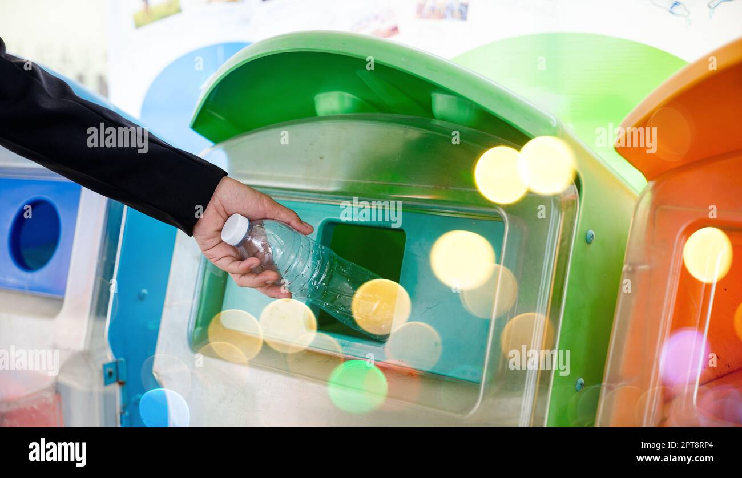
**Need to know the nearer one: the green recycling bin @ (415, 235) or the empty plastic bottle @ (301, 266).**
the green recycling bin

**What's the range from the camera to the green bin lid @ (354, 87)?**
66.7 cm

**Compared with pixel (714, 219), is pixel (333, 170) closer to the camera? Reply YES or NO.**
NO

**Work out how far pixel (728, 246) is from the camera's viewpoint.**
55.6 cm

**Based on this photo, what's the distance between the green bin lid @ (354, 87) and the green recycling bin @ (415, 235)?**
17.0 cm

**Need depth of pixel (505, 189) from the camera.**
56.9 cm

